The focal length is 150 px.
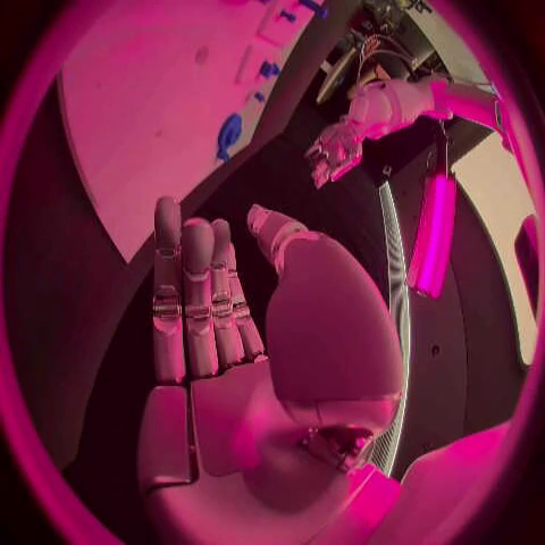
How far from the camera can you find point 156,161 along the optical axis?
0.437 ft

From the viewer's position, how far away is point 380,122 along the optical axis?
0.245 metres

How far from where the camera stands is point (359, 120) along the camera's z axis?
274 mm

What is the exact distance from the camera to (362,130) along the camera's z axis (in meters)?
0.284

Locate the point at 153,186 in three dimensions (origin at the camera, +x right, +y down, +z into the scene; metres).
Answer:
(-0.151, -0.088, 0.154)

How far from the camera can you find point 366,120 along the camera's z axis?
0.870 ft

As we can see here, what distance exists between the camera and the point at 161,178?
0.526 feet

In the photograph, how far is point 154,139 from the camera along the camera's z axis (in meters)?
0.112

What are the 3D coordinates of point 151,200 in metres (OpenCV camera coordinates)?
(-0.161, -0.077, 0.163)

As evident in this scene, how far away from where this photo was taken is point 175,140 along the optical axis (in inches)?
5.57

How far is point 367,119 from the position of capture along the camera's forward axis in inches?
10.33
